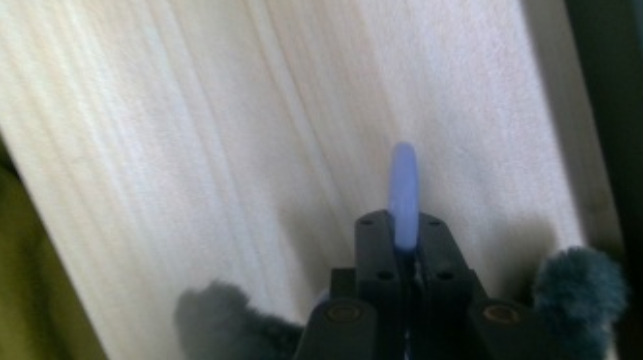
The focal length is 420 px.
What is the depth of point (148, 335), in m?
0.131
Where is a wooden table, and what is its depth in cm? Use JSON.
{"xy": [239, 134], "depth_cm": 11.4}
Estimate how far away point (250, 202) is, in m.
0.117
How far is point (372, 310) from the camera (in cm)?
7.0
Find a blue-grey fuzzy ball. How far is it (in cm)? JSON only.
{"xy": [581, 295], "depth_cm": 7.9}
